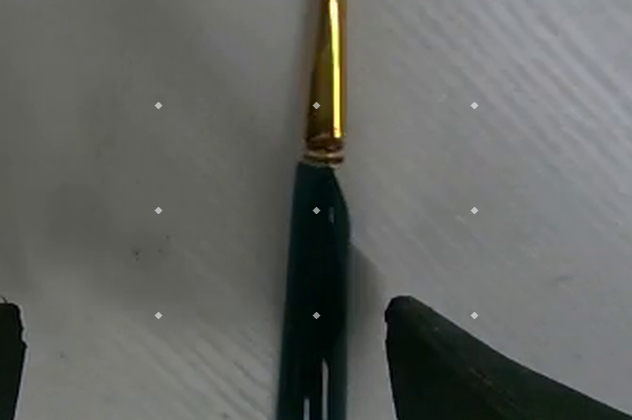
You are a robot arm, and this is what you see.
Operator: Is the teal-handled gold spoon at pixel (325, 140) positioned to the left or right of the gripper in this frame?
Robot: right
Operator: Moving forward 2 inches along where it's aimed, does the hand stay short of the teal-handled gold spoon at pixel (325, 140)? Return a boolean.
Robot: false
